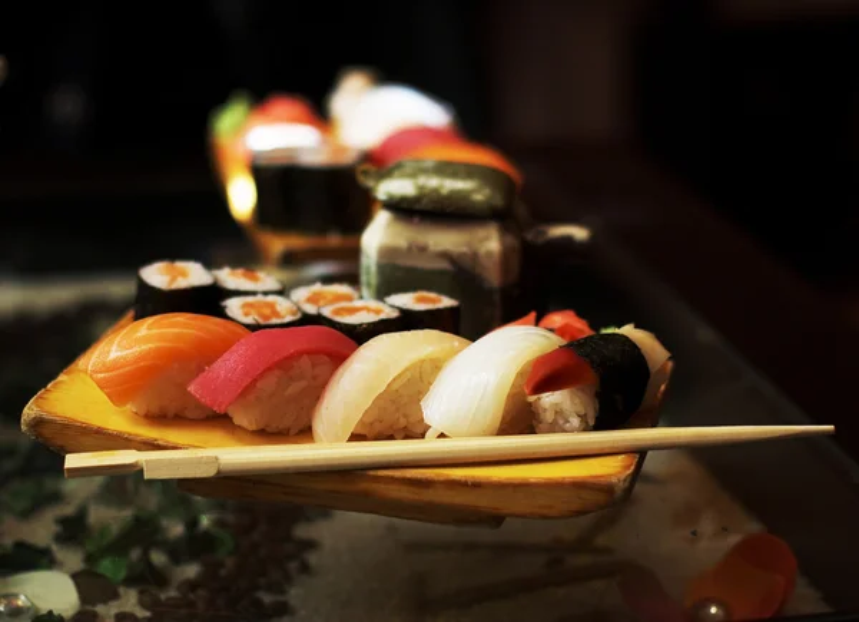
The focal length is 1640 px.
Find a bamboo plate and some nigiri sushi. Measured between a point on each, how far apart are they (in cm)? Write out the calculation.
Bamboo plate: at (337, 490), depth ≈ 44.8 cm
Nigiri sushi: at (274, 377), depth ≈ 46.0 cm
Offset across the image ≈ 3.6 cm
Depth offset = 46.0 − 44.8 = 1.2 cm
Total distance = √(offset across the image² + depth offset²) = √(3.6² + 1.2²) = 3.8 cm
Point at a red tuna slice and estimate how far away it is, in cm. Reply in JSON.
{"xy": [264, 360], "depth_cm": 45.8}
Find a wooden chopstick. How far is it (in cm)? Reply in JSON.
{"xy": [415, 449], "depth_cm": 44.0}
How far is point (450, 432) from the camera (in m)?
0.45
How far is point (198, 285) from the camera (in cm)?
50.7
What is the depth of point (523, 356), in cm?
45.6
